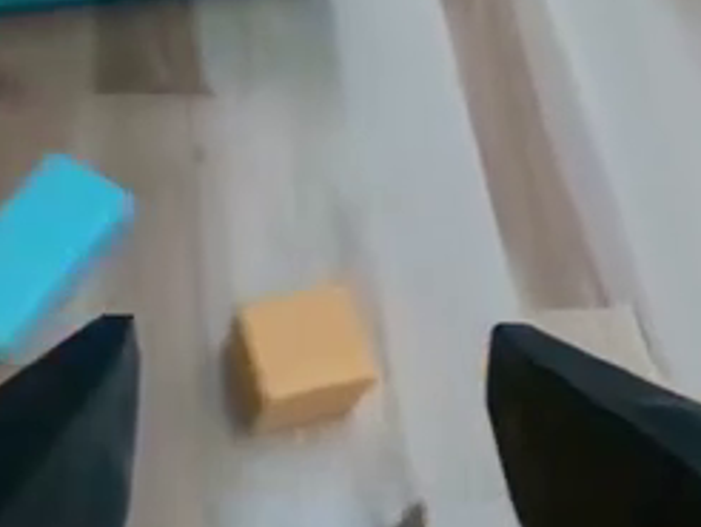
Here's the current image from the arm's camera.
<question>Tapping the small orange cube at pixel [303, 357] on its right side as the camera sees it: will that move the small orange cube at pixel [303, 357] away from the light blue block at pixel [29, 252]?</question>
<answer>No</answer>
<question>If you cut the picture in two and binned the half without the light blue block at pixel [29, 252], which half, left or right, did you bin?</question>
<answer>Right</answer>
